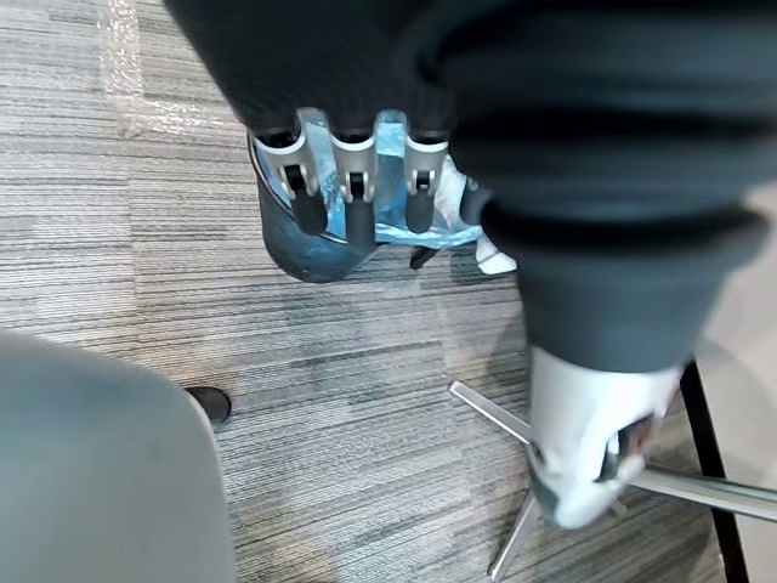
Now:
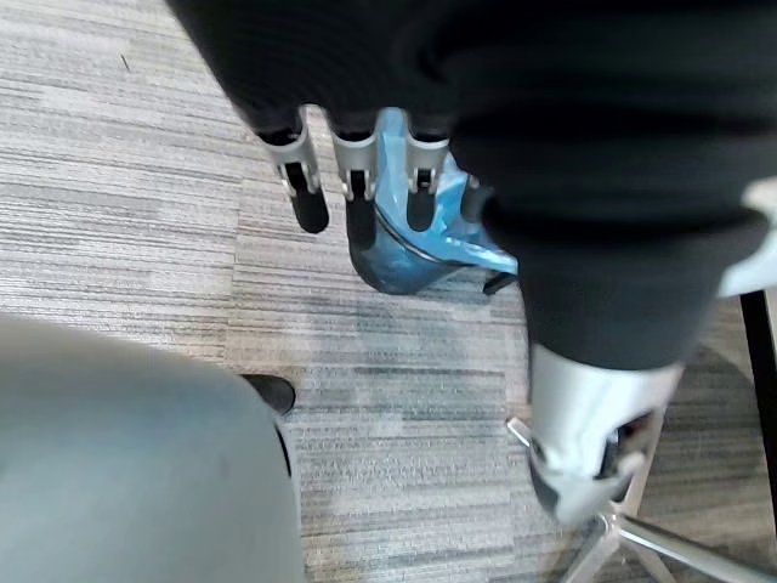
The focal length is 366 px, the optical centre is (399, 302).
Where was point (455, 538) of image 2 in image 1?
[417, 504]
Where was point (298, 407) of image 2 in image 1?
[235, 414]
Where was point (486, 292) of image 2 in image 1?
[413, 266]
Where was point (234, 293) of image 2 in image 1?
[141, 306]
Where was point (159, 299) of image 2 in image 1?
[53, 326]
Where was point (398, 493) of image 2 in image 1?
[356, 475]
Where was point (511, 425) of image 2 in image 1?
[454, 389]
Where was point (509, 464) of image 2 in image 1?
[457, 425]
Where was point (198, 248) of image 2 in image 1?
[89, 263]
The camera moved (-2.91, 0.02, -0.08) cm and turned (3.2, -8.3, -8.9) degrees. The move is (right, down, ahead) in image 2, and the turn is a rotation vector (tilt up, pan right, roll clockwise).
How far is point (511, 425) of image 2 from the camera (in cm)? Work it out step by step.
Same point in image 1: (454, 389)
Lens distortion: small
Corrected for the turn = (454, 389) rotated by (-3.2, 8.3, 8.9) degrees = (494, 426)
Shift in x = 494 - 511 = -17 px
Pixels from centre = 494 - 399 = 95 px
Depth = (focal length · move right - pixels from centre · move ahead) / shift = (366 · (-2.91) - 95 · (-0.08)) / (-17) = (-1065.06 - (-7.6)) / (-17) = -1057.46 / (-17) = 62.2 cm
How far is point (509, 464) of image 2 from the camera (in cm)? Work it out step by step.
Same point in image 1: (457, 425)
Lens distortion: small
Corrected for the turn = (457, 425) rotated by (-3.2, 8.3, 8.9) degrees = (492, 465)
Shift in x = 492 - 509 = -17 px
Pixels from centre = 492 - 399 = 93 px
Depth = (focal length · move right - pixels from centre · move ahead) / shift = (366 · (-2.91) - 93 · (-0.08)) / (-17) = (-1065.06 - (-7.44)) / (-17) = -1057.62 / (-17) = 62.2 cm
